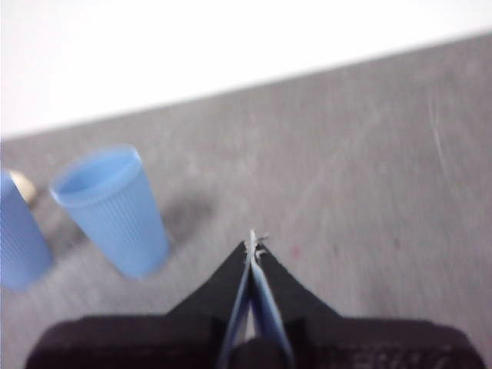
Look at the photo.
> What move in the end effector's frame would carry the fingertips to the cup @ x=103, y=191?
Left 125 millimetres, then down 40 millimetres, then forward 156 millimetres.
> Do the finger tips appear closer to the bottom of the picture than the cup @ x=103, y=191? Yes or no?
Yes.
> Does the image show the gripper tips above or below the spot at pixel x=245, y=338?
Above.
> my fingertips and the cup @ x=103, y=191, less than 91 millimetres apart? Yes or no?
No.
